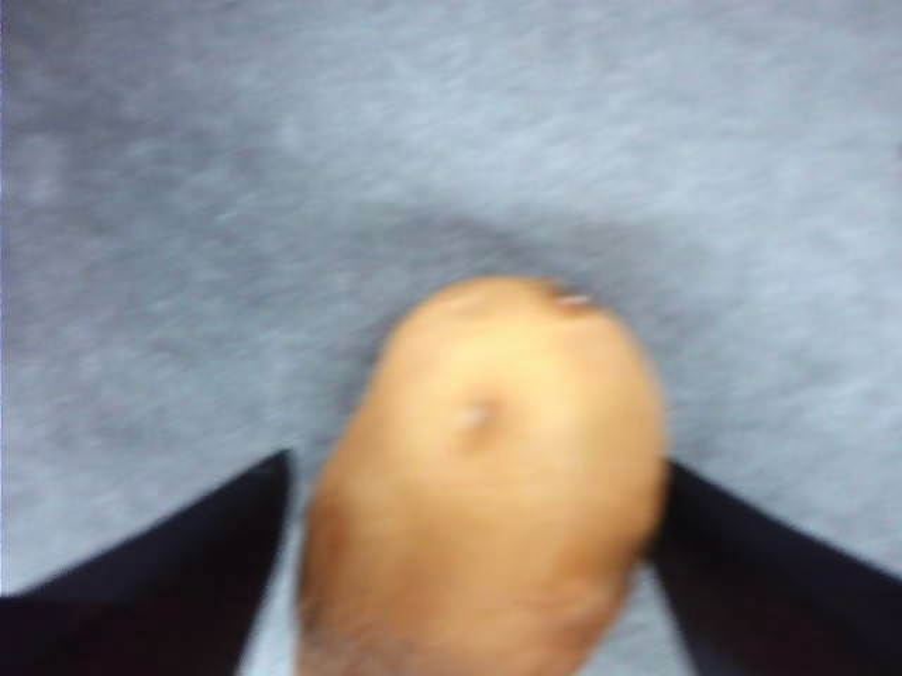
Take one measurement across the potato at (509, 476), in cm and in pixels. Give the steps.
Physical span ≈ 5.7 cm
Edge pixels: (319, 476), (667, 476)
Apparent span = 667 - 319 = 348 px
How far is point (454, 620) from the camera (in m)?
0.090
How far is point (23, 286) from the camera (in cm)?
16.2
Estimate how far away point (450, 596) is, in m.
0.090
